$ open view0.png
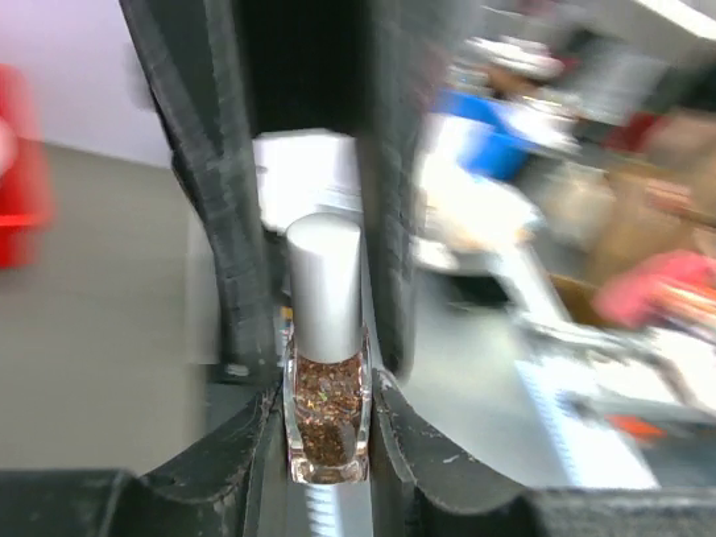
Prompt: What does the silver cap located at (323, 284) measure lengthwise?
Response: 3.2cm

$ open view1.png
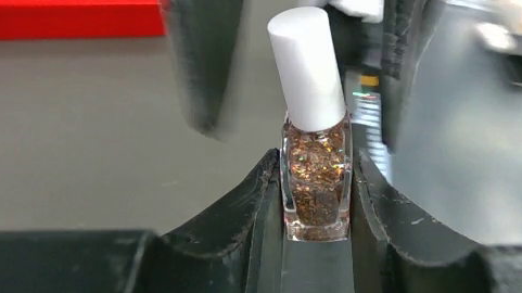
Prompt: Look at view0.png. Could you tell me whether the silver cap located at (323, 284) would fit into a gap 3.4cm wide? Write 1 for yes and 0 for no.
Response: 1

